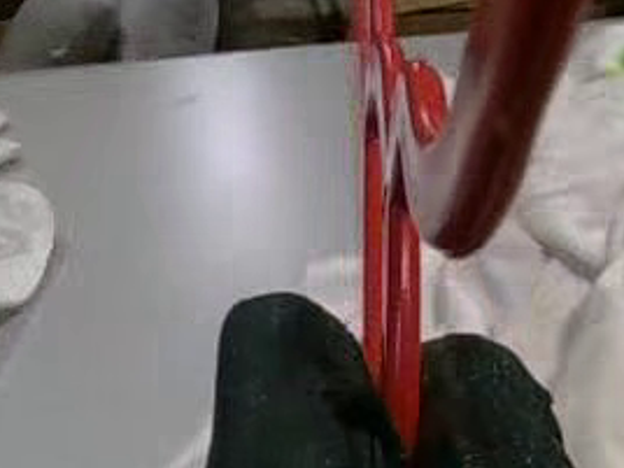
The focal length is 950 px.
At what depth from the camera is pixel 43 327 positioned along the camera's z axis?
0.423 meters

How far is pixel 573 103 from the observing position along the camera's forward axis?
580 millimetres

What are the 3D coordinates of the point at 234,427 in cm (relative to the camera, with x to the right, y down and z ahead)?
(-0.6, 1.5, 7.1)

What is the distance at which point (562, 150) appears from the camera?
14.39 inches

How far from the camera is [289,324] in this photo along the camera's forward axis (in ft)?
0.268

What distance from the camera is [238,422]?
0.235 ft

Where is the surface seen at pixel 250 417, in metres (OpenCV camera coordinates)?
(-0.005, 0.014, 0.071)

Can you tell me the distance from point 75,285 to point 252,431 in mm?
402

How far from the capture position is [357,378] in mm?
77

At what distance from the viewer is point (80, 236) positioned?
0.502 meters

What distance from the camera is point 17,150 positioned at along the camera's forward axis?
1.971 ft

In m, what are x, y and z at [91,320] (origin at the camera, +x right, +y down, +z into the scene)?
(-0.099, 0.039, 0.427)

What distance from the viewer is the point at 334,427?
0.226 feet
